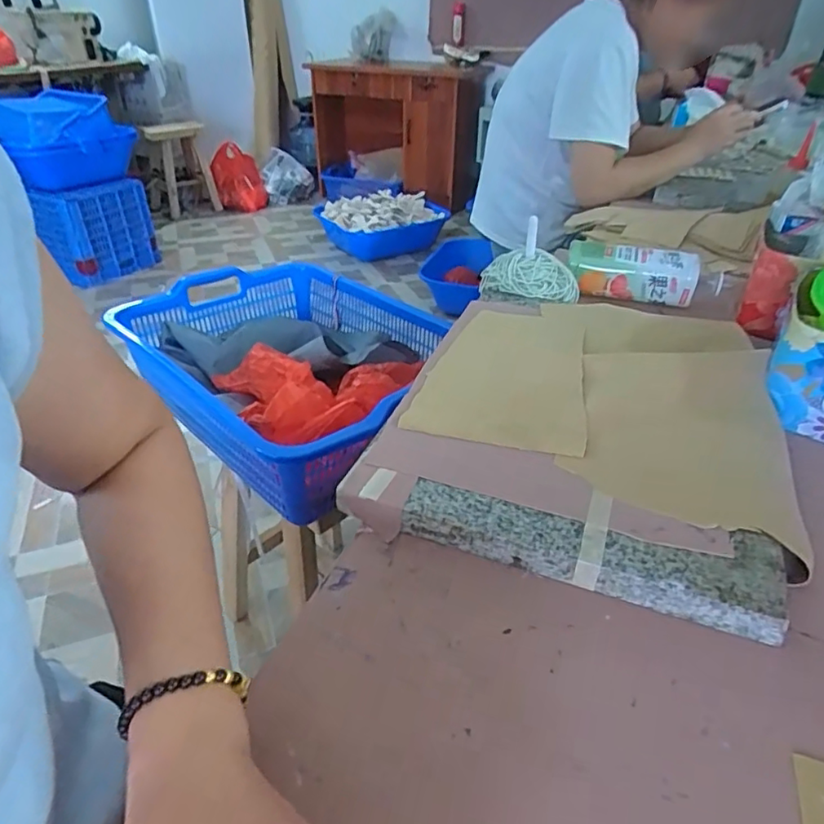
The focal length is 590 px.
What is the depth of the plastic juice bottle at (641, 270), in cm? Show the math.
Opposite edges: (566, 262), (700, 278)
Actual span ≈ 17.5 cm
Span in pixels = √((700 − 566)² + (278 − 262)²) = 135 px
Depth = focal length × actual span / span in pixels = 590 × 17.5 / 135 = 76.5 cm
